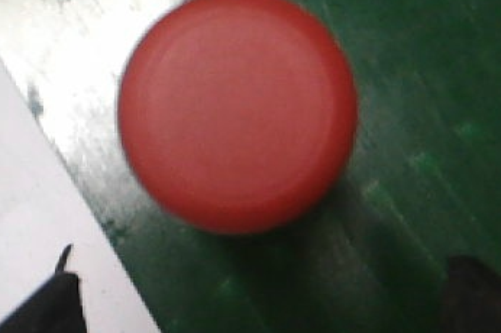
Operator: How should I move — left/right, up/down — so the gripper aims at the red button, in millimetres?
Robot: 6 left; 40 up
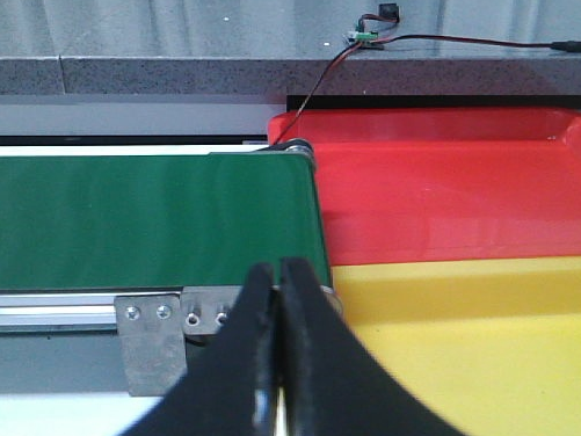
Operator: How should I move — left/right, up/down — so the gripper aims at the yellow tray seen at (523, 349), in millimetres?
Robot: 144 right; 160 down
